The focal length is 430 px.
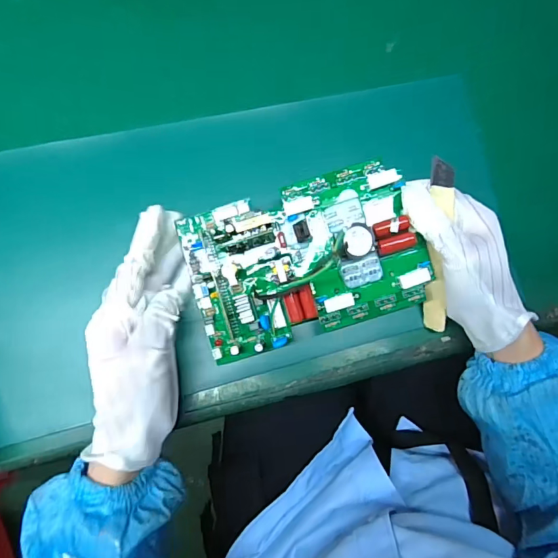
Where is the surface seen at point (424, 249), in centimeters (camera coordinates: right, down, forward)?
(11.3, -2.3, 32.0)

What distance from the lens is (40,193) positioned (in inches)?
14.71

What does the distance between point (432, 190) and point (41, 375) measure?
1.155ft

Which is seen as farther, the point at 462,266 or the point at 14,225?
the point at 14,225

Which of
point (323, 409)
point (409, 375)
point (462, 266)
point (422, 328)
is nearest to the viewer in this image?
point (462, 266)

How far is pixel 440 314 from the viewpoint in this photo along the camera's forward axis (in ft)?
1.106

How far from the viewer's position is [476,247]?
0.285m

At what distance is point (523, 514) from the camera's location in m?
0.348

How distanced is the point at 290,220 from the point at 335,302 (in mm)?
71

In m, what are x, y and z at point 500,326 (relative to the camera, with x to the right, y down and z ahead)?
(0.157, 0.033, 0.294)

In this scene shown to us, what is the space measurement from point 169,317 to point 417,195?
0.656 ft

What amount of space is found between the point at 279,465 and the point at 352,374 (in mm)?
213

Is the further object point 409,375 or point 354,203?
point 409,375

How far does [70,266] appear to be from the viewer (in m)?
0.386

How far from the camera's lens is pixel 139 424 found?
0.282 meters

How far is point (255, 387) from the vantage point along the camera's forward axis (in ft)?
1.135

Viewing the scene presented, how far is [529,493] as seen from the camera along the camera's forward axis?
1.071 ft

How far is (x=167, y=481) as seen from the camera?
334 millimetres

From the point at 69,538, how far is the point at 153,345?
0.411 feet

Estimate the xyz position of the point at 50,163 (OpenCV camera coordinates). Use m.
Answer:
(-0.194, -0.100, 0.372)

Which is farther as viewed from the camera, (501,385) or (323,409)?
(323,409)

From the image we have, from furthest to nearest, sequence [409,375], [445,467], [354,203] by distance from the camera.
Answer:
1. [409,375]
2. [445,467]
3. [354,203]

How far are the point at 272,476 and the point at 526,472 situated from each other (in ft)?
0.912
